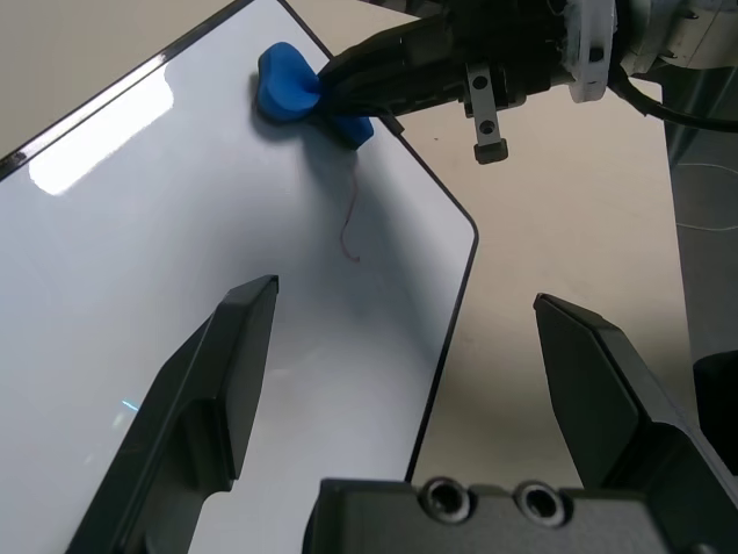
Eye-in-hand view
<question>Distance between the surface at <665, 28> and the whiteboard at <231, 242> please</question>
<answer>A straight line from the surface at <665, 28> to the whiteboard at <231, 242> would be 0.224 m long.</answer>
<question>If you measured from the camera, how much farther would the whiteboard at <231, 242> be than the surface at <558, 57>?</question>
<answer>The range offset of the whiteboard at <231, 242> beyond the surface at <558, 57> is 0.041 m.</answer>
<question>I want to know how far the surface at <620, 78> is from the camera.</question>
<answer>Measured from the camera, the surface at <620, 78> is 0.206 m away.</answer>
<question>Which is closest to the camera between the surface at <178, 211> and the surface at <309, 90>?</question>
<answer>Looking at the surface at <178, 211> and the surface at <309, 90>, what sits nearer the lens is the surface at <178, 211>.</answer>
